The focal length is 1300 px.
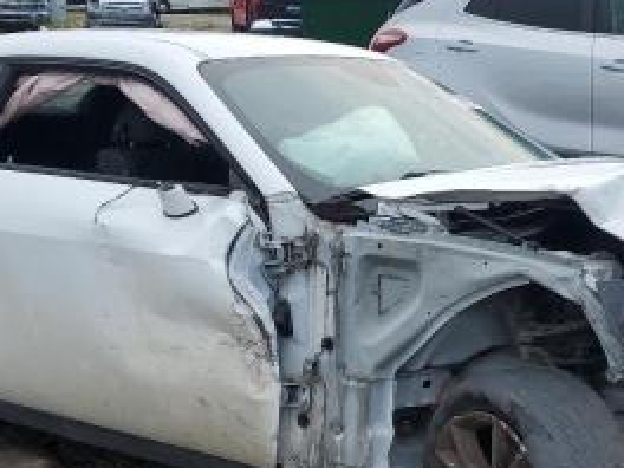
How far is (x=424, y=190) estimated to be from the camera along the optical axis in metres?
3.53

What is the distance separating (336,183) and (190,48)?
813mm

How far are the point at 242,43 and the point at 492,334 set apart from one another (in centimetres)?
152

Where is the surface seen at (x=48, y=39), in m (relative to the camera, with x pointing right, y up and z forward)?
(-0.92, 0.68, 4.67)

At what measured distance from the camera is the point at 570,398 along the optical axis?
3.19 metres

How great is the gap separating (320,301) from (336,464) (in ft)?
1.48

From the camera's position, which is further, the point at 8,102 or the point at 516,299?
the point at 8,102

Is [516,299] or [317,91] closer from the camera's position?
[516,299]

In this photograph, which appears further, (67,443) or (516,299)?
(67,443)

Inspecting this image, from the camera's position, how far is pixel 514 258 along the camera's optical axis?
127 inches

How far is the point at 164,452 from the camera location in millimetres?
3998

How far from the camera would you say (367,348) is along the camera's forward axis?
3497 mm

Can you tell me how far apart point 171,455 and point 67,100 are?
1.28 metres

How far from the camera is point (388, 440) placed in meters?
3.50

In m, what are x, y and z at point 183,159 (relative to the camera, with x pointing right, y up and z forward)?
(-0.40, 0.23, 4.08)

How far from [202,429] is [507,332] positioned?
0.95 m

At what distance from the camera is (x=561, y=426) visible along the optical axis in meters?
3.11

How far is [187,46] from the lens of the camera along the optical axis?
4.39m

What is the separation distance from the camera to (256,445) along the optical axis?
3682mm

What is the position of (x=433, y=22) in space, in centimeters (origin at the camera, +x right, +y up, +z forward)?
(84, 145, 913)

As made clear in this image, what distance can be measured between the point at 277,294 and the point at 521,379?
0.76m
